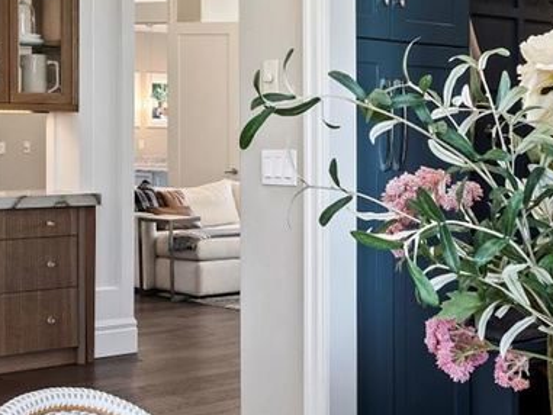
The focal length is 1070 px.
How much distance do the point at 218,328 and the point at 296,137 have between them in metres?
3.65

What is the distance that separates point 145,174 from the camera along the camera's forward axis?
444 inches

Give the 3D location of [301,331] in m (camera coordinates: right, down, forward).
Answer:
(0.07, 0.37, 3.23)

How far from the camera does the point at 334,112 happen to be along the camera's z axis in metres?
3.11

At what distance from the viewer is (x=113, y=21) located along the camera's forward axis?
568 centimetres

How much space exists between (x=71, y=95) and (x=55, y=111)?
4.6 inches

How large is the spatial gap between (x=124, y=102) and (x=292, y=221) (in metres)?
2.72

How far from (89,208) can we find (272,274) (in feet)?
7.73

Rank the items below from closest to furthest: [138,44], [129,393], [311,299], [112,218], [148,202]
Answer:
[311,299], [129,393], [112,218], [148,202], [138,44]

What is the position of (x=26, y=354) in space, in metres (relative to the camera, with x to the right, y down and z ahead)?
(-1.25, 0.73, 5.33)

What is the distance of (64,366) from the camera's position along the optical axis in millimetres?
5463

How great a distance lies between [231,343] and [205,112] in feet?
15.4

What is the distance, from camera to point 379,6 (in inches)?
130

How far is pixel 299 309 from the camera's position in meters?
3.22

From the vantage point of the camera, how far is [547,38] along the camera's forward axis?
0.88 meters

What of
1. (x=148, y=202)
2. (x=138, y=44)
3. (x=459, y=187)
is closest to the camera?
(x=459, y=187)

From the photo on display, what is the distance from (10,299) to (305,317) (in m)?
2.46

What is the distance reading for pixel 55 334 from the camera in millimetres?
5393

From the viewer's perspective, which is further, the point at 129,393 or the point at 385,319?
the point at 129,393

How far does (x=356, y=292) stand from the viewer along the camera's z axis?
321 cm

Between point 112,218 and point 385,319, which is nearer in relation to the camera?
point 385,319

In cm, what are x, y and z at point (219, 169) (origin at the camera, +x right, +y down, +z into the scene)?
(-56, -38, 1048)

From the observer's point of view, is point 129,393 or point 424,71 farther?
point 129,393
